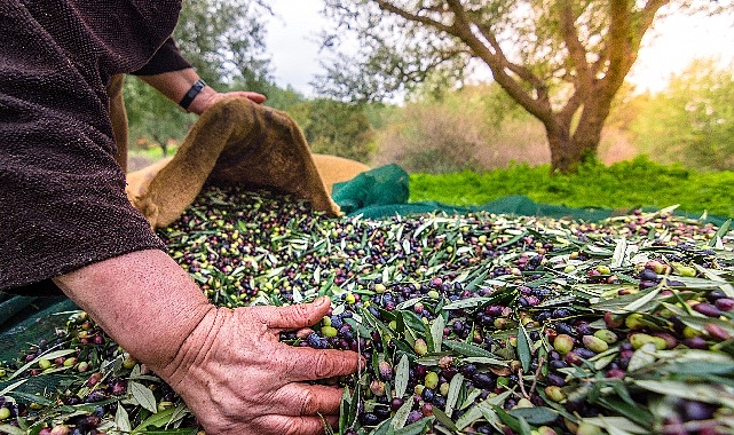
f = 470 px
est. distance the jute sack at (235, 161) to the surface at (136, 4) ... 23.0 inches
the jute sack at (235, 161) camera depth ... 53.3 inches
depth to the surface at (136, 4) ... 31.8 inches
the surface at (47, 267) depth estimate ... 24.8 inches
